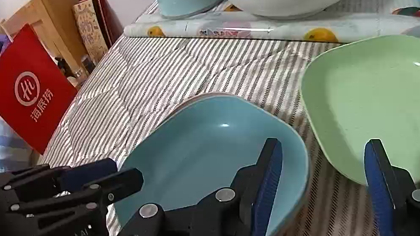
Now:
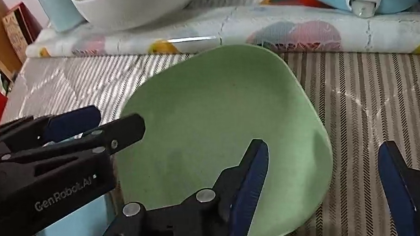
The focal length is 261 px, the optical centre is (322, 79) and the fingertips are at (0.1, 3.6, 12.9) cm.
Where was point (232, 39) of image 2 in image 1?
[389, 33]
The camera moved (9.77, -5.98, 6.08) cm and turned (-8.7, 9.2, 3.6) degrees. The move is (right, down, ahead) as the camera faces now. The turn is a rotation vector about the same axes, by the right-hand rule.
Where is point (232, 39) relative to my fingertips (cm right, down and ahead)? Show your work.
Match in image 1: (389, 33)
Lens distortion: small
With the camera's turn undone = (389, 33) rotated by (8.7, -9.2, -3.6) degrees = (343, -10)
Shift in x = 343 − 232 = 111 px
Pixels from centre = 343 − 322 = 21 px
Depth = (focal length × move right − pixels from centre × move ahead) ÷ shift = (261 × 9.77 − 21 × 6.08) ÷ 111 = (2549.97 − 127.68) ÷ 111 = 2422.29 ÷ 111 = 21.8 cm
Right of the camera ≈ -7.9 cm
Down from the camera ≈ -3.5 cm
From the fingertips = (right, down, depth) − fingertips = (-7.9, -3.5, 21.8) − (0.1, 3.6, 12.9) = (-8.0, -7.1, 8.9) cm
Is that point where the fingertips would close? no
